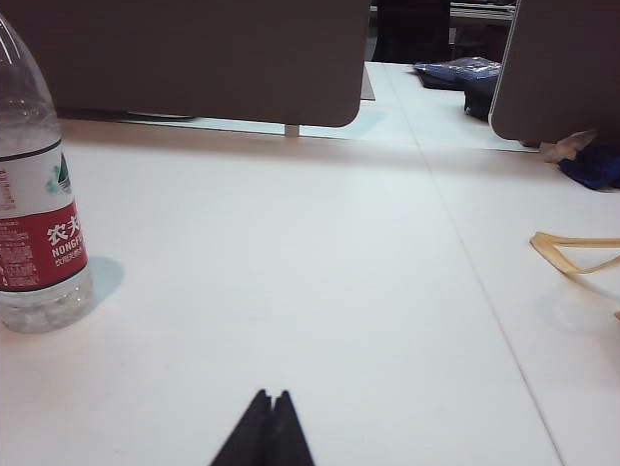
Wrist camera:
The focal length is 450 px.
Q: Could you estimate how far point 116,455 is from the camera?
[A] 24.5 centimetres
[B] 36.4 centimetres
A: A
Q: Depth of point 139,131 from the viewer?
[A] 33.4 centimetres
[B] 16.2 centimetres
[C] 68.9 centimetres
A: C
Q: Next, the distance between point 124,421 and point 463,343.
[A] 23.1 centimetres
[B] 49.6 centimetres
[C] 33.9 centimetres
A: A
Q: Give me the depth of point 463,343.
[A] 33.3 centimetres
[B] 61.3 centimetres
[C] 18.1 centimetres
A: A
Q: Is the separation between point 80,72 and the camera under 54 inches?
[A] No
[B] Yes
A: B
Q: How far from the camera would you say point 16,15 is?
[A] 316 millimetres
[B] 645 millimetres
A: B
